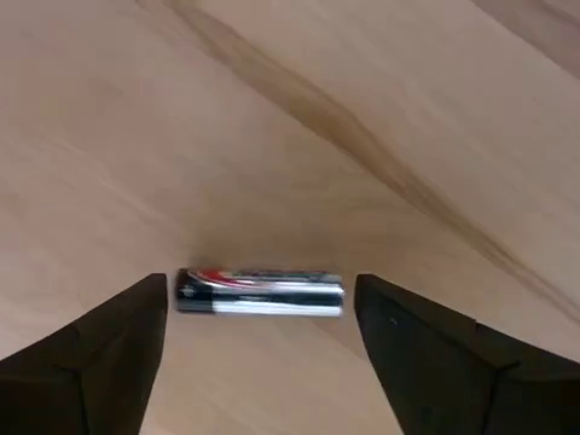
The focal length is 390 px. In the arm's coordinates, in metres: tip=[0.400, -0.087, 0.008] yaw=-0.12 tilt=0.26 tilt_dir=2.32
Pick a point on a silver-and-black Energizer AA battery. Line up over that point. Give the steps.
Silver-and-black Energizer AA battery: at (214, 291)
Spot straight below the gripper: (273, 283)
Offset right in the image ≈ -0.017 m
Offset up in the image ≈ -0.003 m
Image right, in the arm's axes = (cos(yaw), sin(yaw)) = (cos(-0.12), sin(-0.12)) = (0.993, -0.120)
Image up, in the arm's axes = (-sin(yaw), cos(yaw)) = (0.120, 0.993)
Move = offset right × image right + offset up × image up = -0.017 × (0.993, -0.120) + (-0.003) × (0.120, 0.993) = (-0.017, -0.001) m
Goal = tip + move = (0.400, -0.087) + (-0.017, -0.001) = (0.383, -0.088) m
Length of the move = √((-0.017)² + (-0.001)²) = 0.017 m
Lined up before the move (within 0.02 m)? 0.017 < 0.02, so yes
